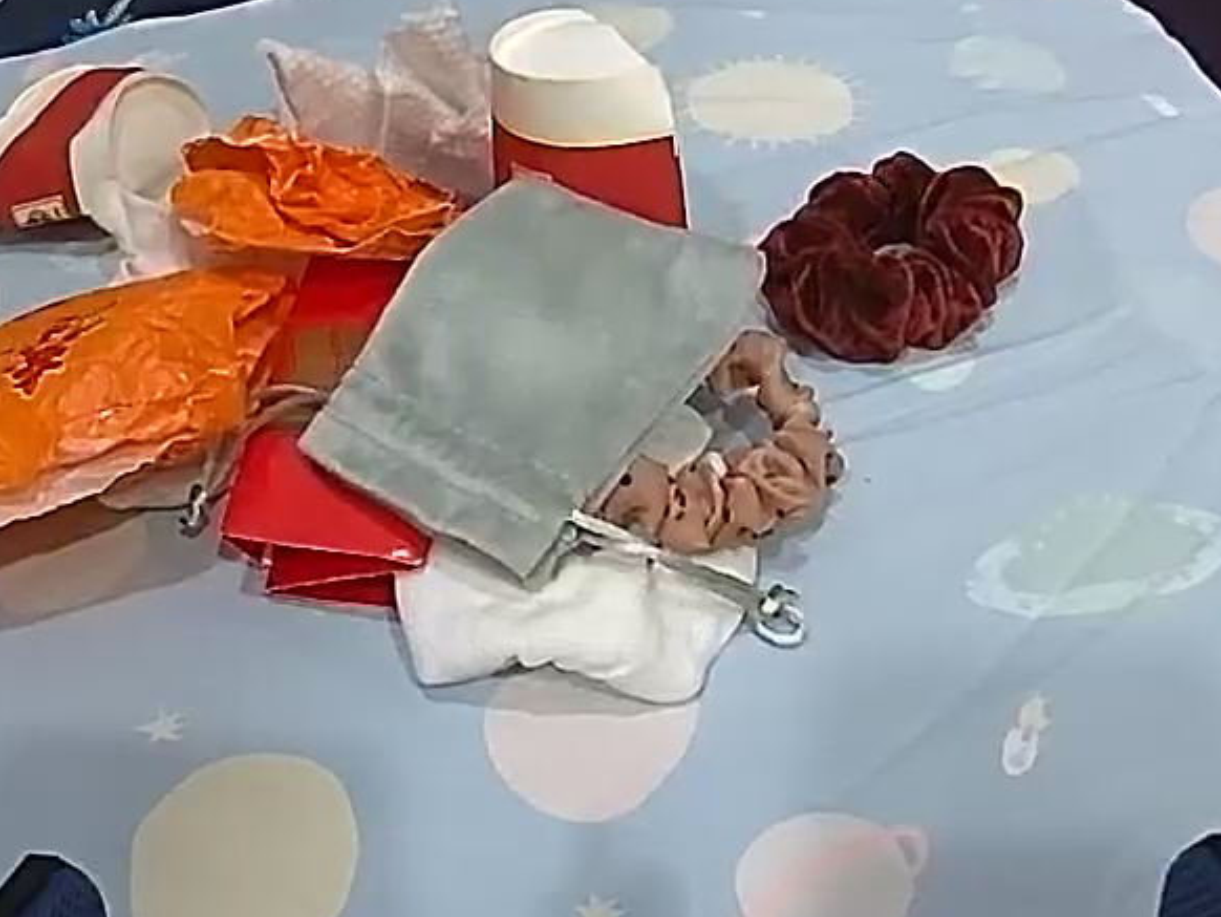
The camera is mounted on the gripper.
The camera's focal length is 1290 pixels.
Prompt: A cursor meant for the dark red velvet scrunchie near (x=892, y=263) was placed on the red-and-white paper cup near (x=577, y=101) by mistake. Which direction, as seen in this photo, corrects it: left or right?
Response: right

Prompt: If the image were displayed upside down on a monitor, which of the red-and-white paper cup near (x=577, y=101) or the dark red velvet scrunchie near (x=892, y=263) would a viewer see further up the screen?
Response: the dark red velvet scrunchie

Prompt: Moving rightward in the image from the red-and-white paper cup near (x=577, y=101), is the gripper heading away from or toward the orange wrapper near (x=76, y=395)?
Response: away from

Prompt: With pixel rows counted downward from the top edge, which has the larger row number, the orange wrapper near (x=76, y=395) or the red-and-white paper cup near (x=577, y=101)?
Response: the orange wrapper

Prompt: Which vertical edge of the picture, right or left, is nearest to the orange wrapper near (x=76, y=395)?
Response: left

